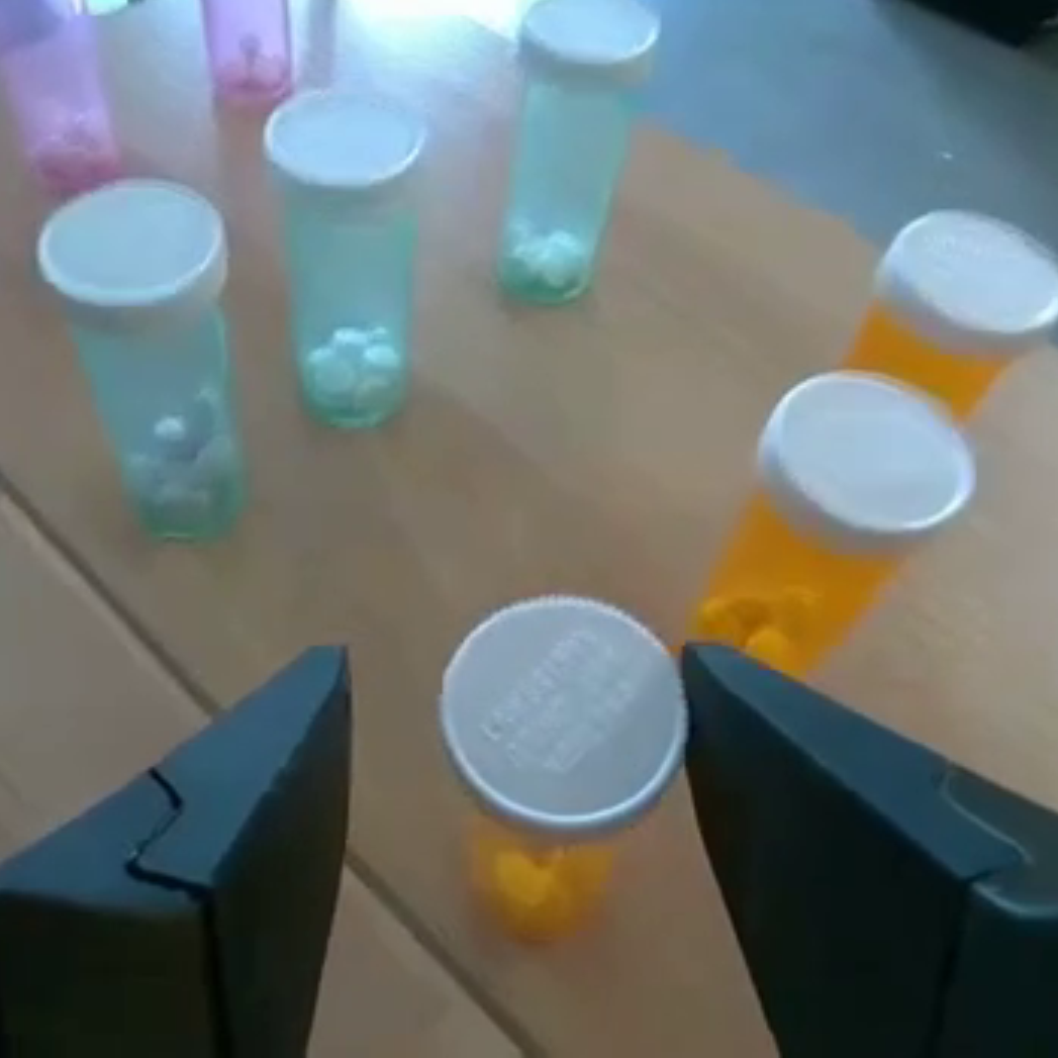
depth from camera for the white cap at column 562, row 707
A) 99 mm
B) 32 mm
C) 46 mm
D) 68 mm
A

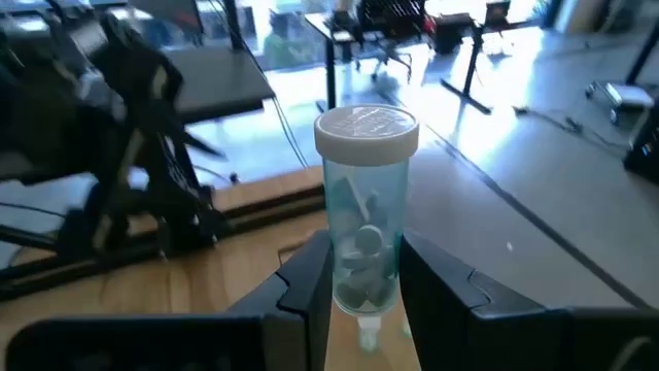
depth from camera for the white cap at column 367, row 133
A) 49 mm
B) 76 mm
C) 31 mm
B

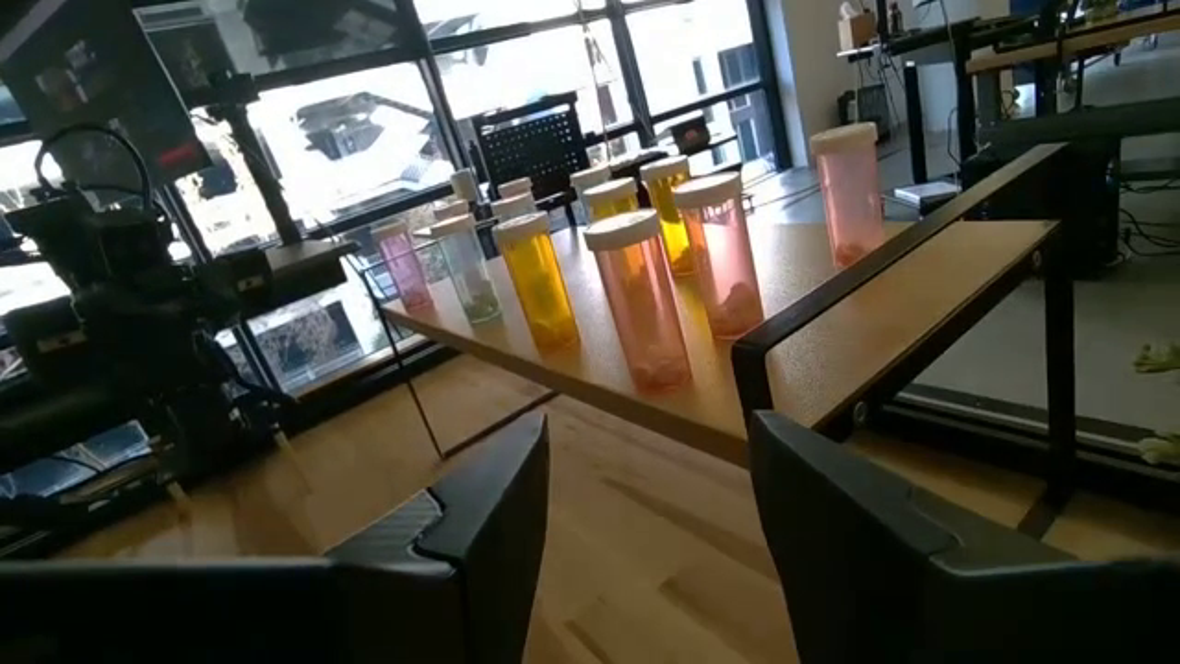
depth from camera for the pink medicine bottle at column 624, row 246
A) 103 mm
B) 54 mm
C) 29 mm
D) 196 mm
D

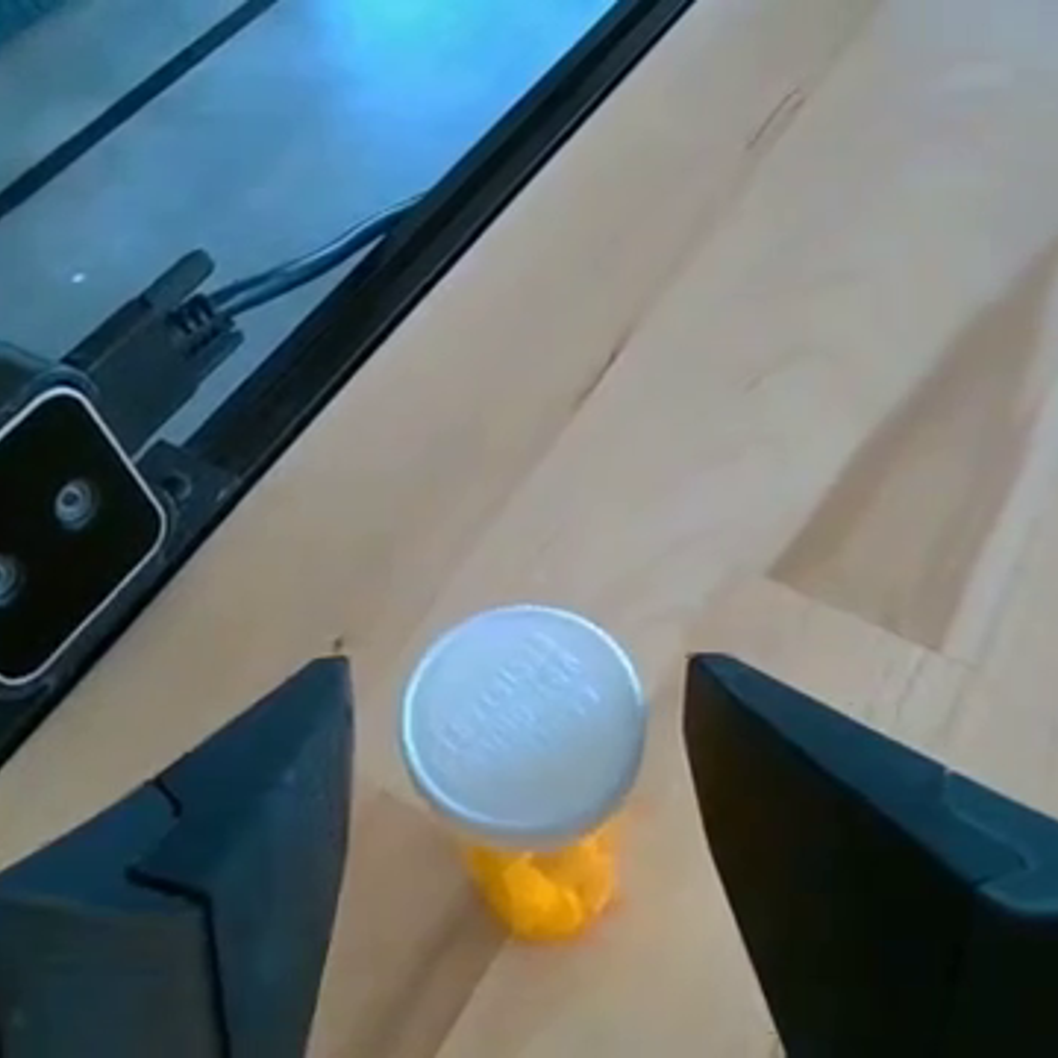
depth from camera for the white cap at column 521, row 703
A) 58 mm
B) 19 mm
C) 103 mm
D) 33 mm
C

